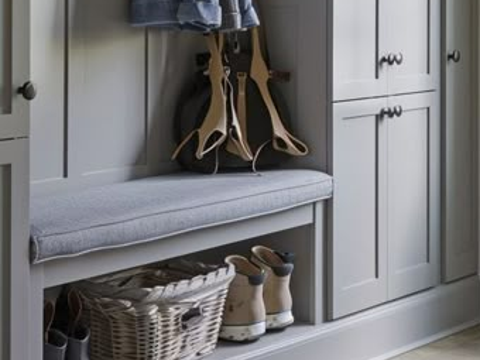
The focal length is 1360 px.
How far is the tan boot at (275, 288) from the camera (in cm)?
407.4
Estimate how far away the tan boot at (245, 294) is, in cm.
394.7
